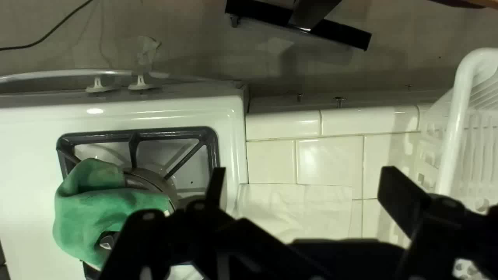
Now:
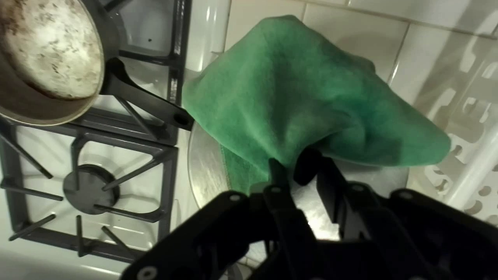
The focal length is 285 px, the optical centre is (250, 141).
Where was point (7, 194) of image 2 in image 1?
out of view
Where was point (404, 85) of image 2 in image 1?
[375, 171]
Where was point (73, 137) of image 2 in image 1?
hidden
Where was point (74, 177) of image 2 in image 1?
out of view
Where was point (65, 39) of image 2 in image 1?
hidden
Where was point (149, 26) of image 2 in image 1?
[190, 174]
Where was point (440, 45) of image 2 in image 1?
[387, 143]
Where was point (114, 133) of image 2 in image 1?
hidden
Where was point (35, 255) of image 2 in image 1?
out of view
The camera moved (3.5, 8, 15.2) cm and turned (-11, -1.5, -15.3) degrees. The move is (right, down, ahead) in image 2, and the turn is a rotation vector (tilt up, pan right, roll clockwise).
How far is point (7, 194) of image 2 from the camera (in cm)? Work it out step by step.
In image 1: out of view, so can't triangulate
Depth by eye ≈ 45.2 cm
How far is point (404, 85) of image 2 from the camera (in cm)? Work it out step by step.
In image 1: (375, 171)
Lens distortion: small
Corrected for the turn = (375, 171) rotated by (11, 1.5, 15.3) degrees = (377, 150)
Disparity in y = 150 − 85 = 65 px
Pixels from centre = 150 − 141 = 9 px
Depth = (focal length × move down − pixels from centre × move ahead) / disparity = (285 × 8 − 9 × 15.2) / 65 = (2280 − 136.8) / 65 = 2143.2 / 65 = 33.0 cm
